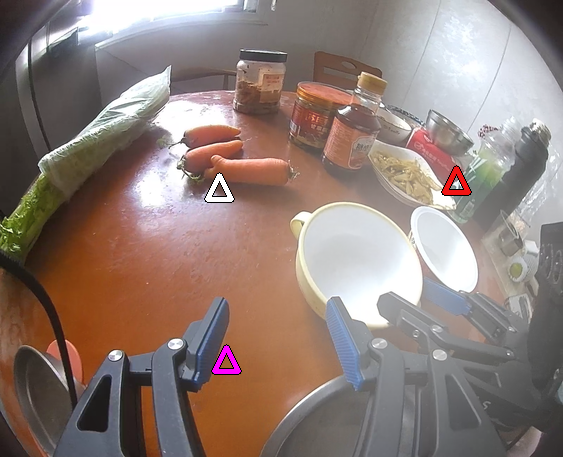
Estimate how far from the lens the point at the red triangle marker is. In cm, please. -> approx. 30.6 cm
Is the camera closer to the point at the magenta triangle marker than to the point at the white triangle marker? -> yes
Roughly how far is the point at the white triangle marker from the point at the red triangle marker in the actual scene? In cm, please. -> approx. 43.0 cm
